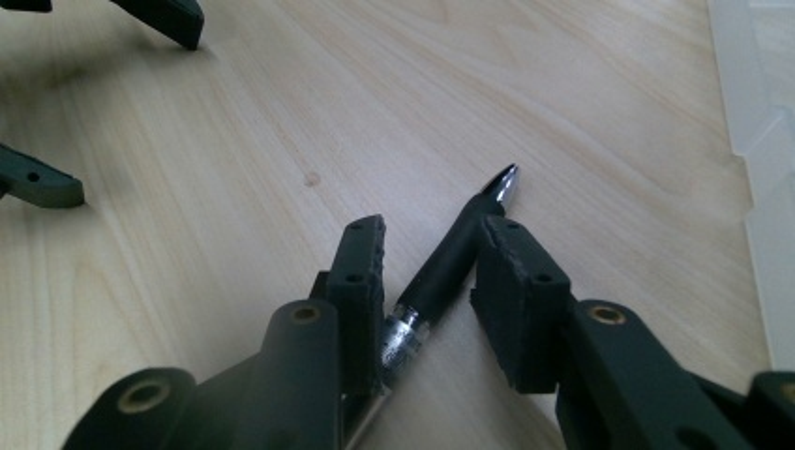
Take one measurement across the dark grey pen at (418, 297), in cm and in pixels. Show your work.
Actual span ≈ 1.2 cm
Endpoints: (405, 288), (442, 314)
Span in the image = √((442 − 405)² + (314 − 288)²) = 45 px
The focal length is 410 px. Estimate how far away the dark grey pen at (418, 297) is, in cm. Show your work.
Distance = focal length × actual span ÷ span in the image = 410 × 1.2 ÷ 45 = 10.9 cm
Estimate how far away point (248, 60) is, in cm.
18.2
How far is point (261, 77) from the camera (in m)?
0.17
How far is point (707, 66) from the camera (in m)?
0.14
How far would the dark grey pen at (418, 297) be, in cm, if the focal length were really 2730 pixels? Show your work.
Distance = focal length × actual span ÷ span in the image = 2730 × 1.2 ÷ 45 = 72.8 cm
